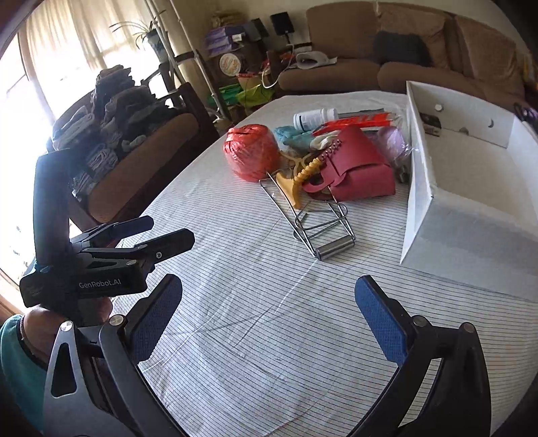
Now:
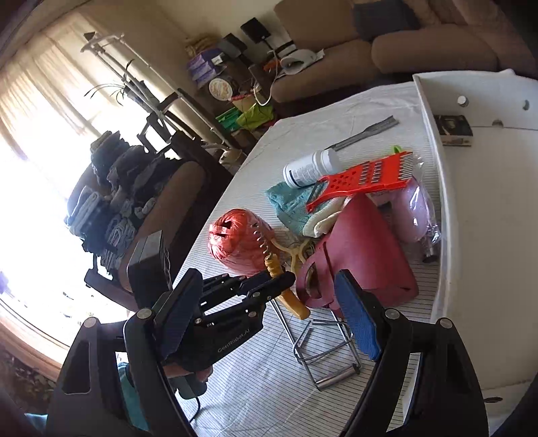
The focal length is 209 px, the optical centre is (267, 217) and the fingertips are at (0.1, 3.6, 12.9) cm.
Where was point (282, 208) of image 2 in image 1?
[288, 138]
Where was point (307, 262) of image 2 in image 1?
[309, 163]
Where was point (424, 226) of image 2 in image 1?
[399, 150]
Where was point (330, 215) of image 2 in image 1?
[333, 135]
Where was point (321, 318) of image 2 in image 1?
[315, 208]
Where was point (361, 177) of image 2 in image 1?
[358, 120]
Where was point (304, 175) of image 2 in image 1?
[311, 120]
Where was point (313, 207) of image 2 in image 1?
[318, 134]
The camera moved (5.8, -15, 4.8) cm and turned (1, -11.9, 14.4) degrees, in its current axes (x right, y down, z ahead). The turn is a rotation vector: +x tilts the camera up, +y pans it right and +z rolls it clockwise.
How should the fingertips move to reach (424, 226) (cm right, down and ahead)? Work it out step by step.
Same point in image 1: (399, 150)
Lens distortion: too large to triangulate
Depth by eye ≈ 15.1 cm
Right of the camera ≈ 14.5 cm
Down from the camera ≈ 0.9 cm
Offset = (right, down, depth) − fingertips = (14.5, 0.9, 15.1) − (0.1, 3.6, 12.9) = (14.4, -2.7, 2.2) cm
If I closed now, would that point be between the fingertips? no
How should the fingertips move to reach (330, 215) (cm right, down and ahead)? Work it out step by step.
Same point in image 1: (333, 135)
Lens distortion: too large to triangulate
Depth by eye ≈ 23.7 cm
Right of the camera ≈ 7.4 cm
Down from the camera ≈ -0.2 cm
Offset = (right, down, depth) − fingertips = (7.4, -0.2, 23.7) − (0.1, 3.6, 12.9) = (7.3, -3.8, 10.8) cm
If I closed now, would that point be between the fingertips? no
